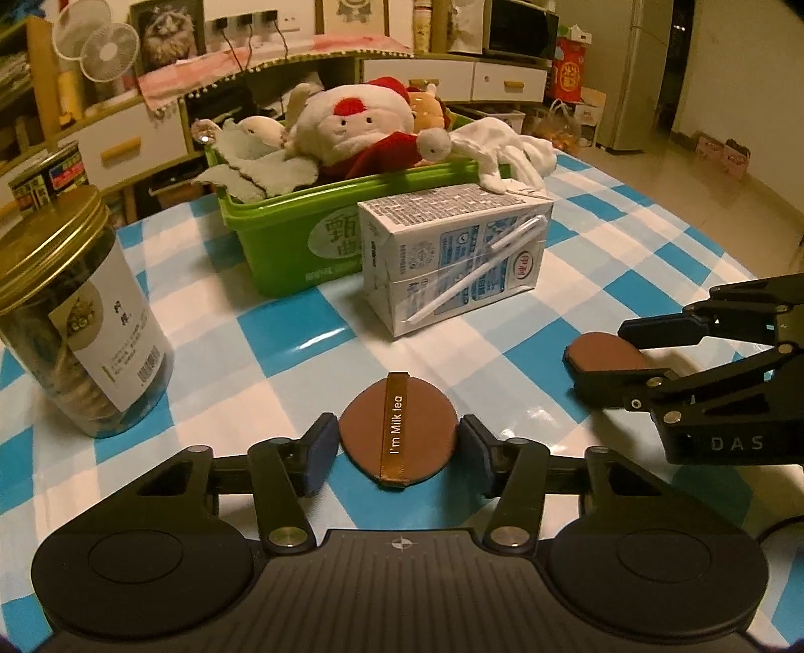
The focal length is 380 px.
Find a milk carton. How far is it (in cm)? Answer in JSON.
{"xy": [453, 251], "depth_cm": 18.1}
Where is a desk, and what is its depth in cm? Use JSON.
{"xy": [628, 241], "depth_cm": 29.3}
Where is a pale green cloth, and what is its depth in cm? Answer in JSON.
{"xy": [262, 166], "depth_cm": 21.0}
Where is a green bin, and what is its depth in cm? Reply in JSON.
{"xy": [282, 251], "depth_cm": 20.1}
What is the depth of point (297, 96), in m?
0.24
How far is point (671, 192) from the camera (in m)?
1.35
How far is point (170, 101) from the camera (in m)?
0.68
